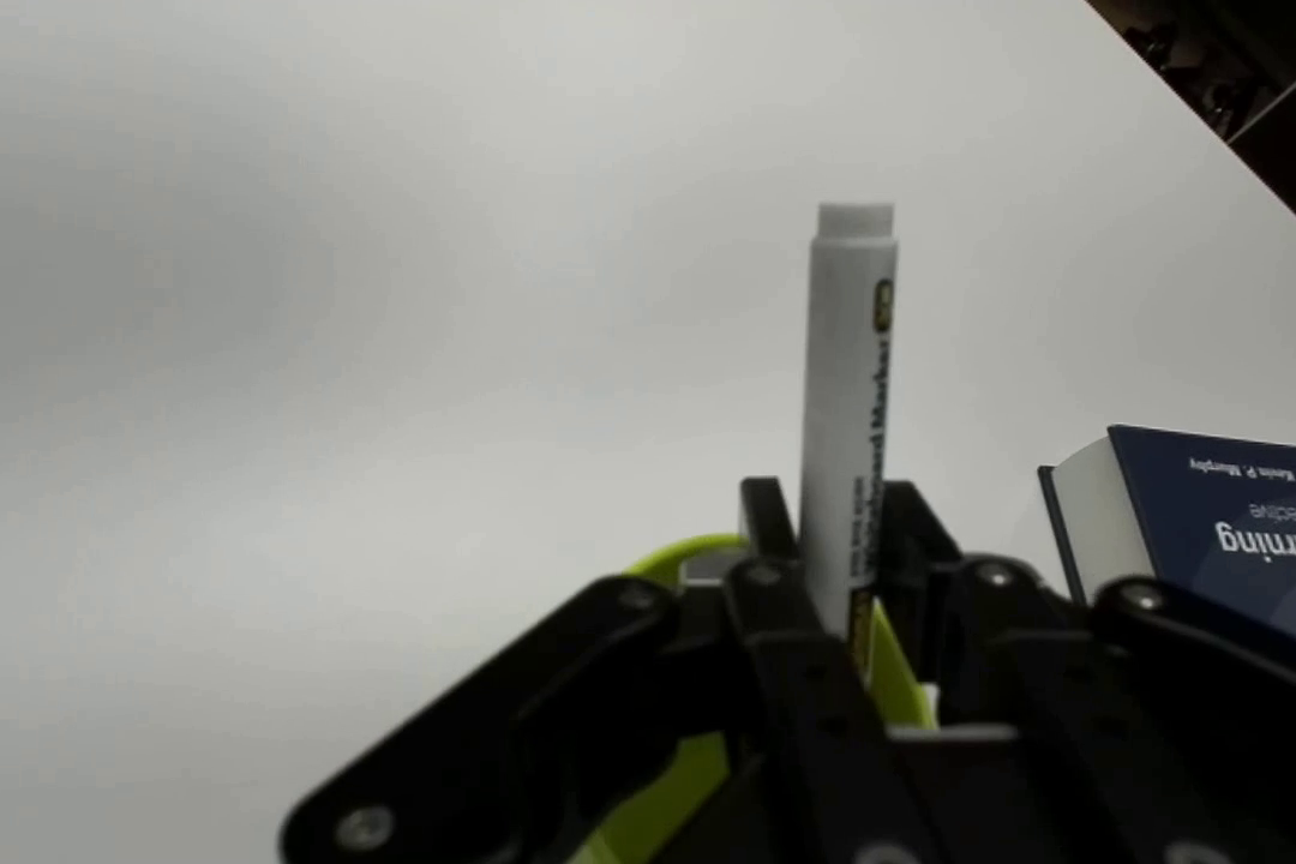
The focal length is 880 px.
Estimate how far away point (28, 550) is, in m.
0.242
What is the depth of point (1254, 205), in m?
0.545
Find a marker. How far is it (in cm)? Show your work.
Position in the image: (849, 360)
Opposite edges: (803, 417), (886, 421)
Size in the image = √((886 − 803)² + (421 − 417)²) = 83 px
Physical size ≈ 1.4 cm
Depth = focal length × physical size / size in the image = 880 × 1.4 / 83 = 14.8 cm
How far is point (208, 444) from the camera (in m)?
0.271
